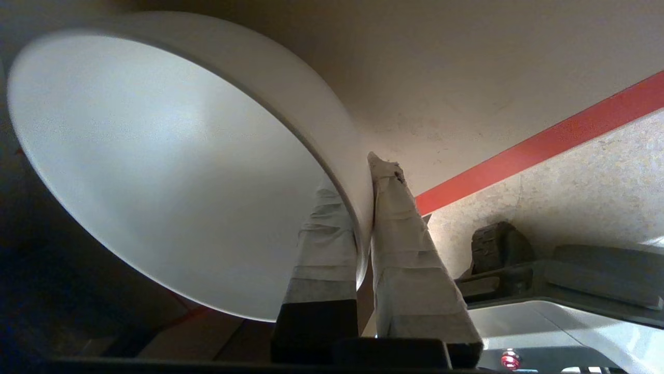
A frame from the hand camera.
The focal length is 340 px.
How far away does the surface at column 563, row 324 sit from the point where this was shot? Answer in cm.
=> 46.5 centimetres
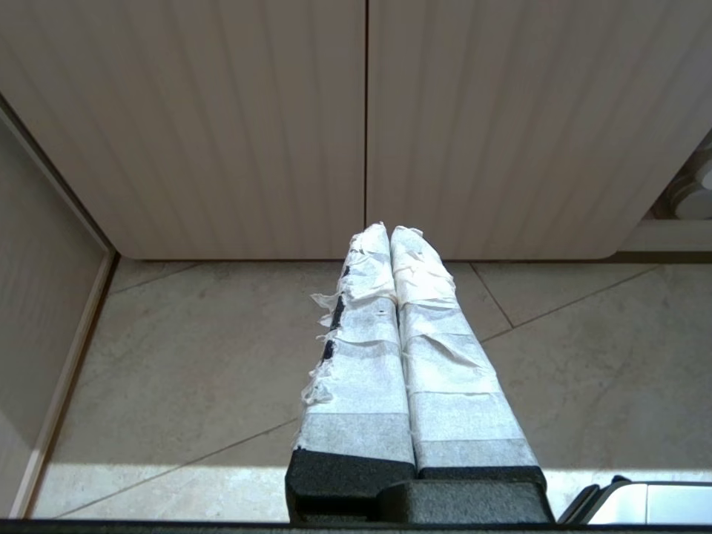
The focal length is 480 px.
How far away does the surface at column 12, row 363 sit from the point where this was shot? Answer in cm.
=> 66.5 centimetres
